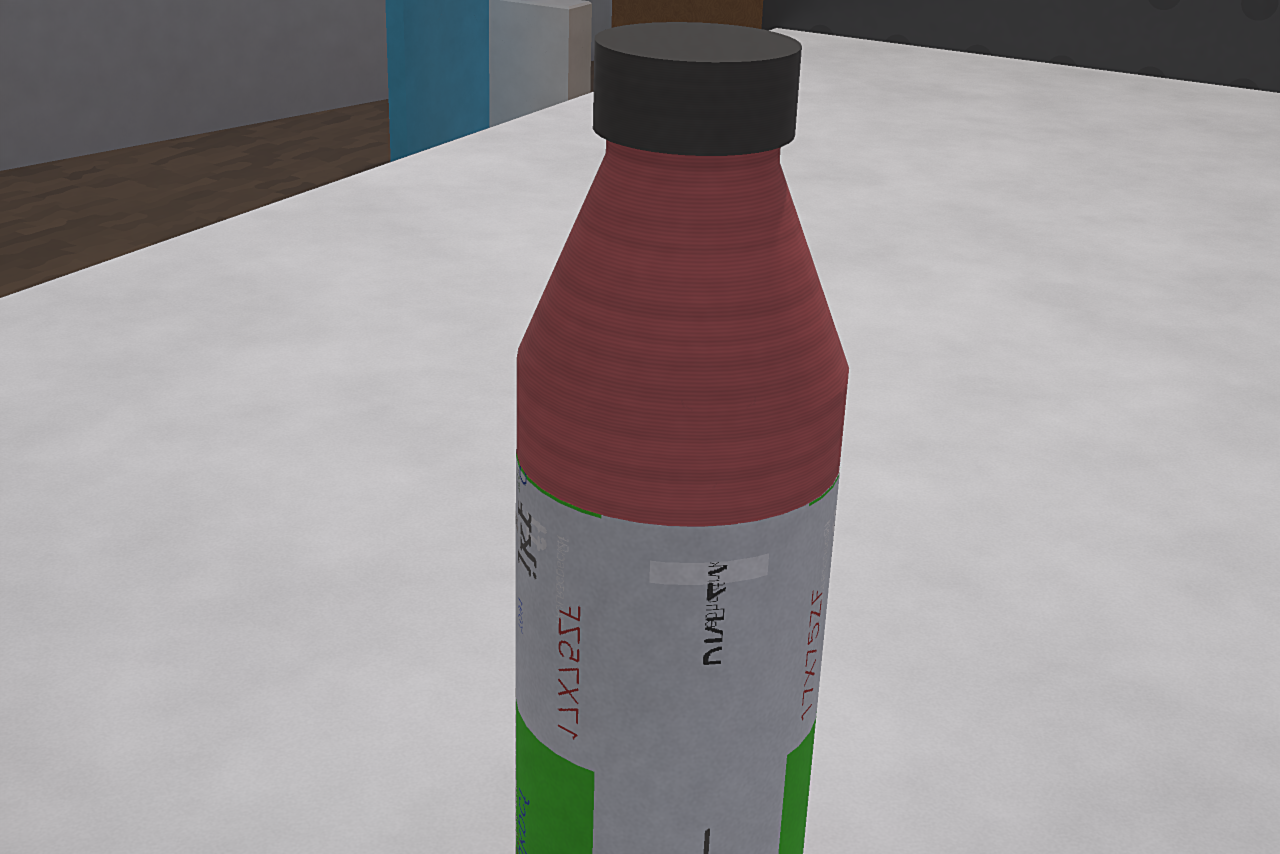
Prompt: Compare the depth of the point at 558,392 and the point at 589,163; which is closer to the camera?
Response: point at 558,392

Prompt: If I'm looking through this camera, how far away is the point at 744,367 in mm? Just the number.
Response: 224

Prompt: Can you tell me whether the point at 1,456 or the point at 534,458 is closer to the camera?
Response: point at 534,458

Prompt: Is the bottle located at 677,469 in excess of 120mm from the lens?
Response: yes

